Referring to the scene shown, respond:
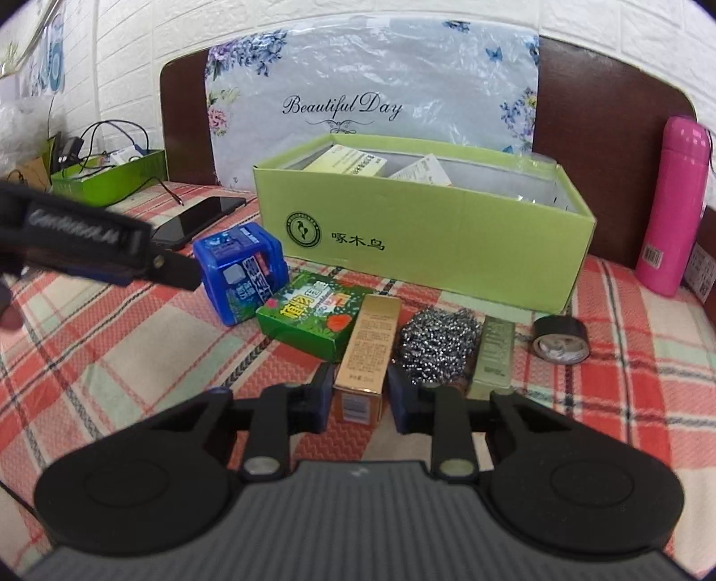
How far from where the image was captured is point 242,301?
0.225 metres

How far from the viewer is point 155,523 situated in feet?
0.115

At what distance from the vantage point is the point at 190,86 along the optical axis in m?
0.449

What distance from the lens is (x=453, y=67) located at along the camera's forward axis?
29.8cm

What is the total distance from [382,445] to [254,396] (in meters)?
0.079

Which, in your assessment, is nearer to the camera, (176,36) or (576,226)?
(576,226)

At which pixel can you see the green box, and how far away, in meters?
(448, 237), 0.237 meters

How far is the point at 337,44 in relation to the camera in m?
0.332

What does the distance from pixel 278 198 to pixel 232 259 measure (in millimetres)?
88

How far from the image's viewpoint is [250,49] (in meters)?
0.372

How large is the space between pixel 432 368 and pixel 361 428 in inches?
1.96

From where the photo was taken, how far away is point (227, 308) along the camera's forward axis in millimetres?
221

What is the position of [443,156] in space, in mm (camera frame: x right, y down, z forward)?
(95, -149, 345)

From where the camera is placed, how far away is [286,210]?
0.278m

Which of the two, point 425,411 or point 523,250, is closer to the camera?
point 425,411

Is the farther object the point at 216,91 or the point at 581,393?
the point at 216,91

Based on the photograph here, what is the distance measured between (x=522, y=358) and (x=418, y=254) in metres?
0.111

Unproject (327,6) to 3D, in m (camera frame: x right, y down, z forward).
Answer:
(-0.042, -0.378, 0.323)
